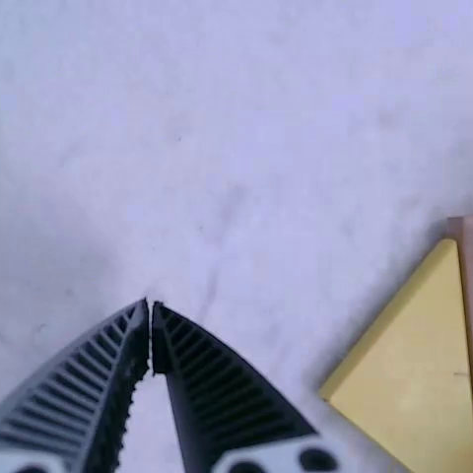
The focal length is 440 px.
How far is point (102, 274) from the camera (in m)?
0.16
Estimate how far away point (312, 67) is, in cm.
15.9
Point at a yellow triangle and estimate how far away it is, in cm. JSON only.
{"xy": [411, 374], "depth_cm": 15.1}
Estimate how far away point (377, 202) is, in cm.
15.8
